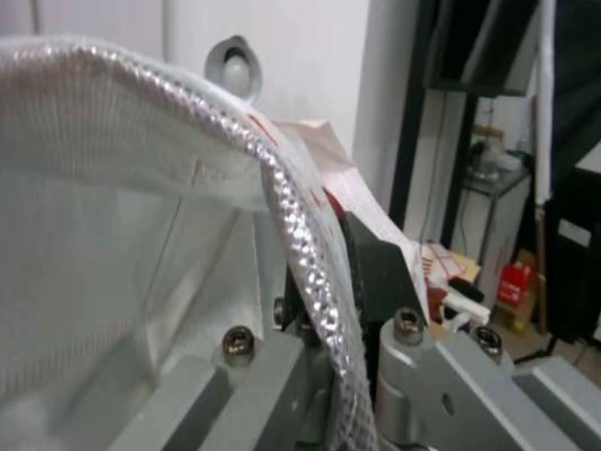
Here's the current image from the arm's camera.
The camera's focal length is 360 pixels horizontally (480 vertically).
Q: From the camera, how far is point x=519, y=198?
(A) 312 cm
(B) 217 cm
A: B
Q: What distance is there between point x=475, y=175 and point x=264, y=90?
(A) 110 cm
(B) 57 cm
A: A
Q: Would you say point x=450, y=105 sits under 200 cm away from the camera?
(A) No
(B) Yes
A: B
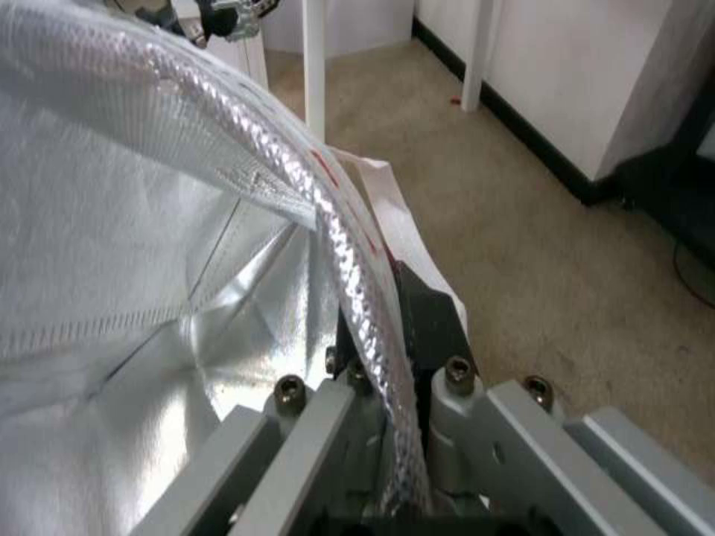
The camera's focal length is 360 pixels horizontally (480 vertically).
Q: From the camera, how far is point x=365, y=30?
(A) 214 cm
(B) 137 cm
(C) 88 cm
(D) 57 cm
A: B
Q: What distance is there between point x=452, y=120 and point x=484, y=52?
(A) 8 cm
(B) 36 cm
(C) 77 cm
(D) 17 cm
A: D
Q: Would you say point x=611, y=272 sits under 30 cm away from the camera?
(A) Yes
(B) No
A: B
